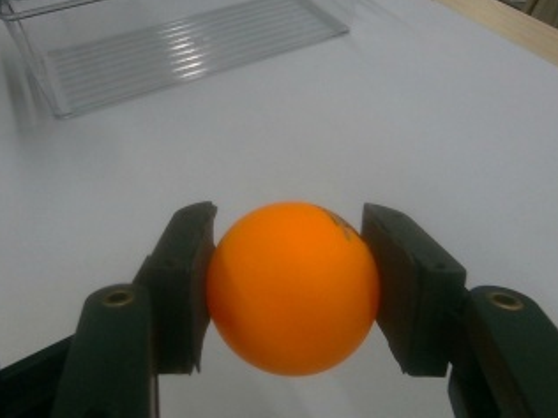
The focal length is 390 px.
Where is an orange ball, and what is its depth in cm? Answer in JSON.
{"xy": [292, 283], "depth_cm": 7.4}
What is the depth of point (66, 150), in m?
0.250
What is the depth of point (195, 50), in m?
0.319
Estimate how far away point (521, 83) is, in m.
0.288
